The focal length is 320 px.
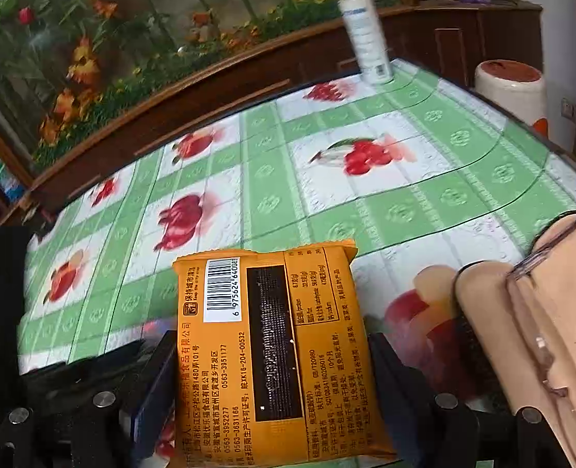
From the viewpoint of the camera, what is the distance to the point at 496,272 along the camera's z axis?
0.508 ft

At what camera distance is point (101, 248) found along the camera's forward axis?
0.37 metres

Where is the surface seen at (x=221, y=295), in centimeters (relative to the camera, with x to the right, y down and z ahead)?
(-2.5, 2.3, 11.7)

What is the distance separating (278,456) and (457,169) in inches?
10.20

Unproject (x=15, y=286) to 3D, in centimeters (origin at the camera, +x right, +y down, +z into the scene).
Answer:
(-10.7, 1.9, 8.9)

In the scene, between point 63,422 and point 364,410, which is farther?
point 364,410

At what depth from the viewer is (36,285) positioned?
38.4 centimetres

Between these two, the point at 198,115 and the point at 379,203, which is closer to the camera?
the point at 379,203

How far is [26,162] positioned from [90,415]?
5.250 ft

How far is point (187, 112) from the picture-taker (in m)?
1.10

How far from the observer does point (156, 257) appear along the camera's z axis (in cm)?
30.8

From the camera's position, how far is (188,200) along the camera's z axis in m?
0.36

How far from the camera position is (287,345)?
10.4 centimetres

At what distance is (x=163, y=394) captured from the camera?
0.08 metres

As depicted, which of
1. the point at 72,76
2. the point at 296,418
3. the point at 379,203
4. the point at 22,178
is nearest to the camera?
the point at 296,418

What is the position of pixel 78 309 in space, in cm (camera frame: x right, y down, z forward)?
(-24.0, 8.4, 29.9)

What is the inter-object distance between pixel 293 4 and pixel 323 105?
875 millimetres

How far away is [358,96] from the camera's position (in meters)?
0.41

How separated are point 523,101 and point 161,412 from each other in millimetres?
1028

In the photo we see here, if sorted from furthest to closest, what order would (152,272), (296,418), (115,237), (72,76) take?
(72,76)
(115,237)
(152,272)
(296,418)

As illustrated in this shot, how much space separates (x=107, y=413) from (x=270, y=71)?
1.19 metres

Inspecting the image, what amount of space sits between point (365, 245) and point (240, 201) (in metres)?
0.15
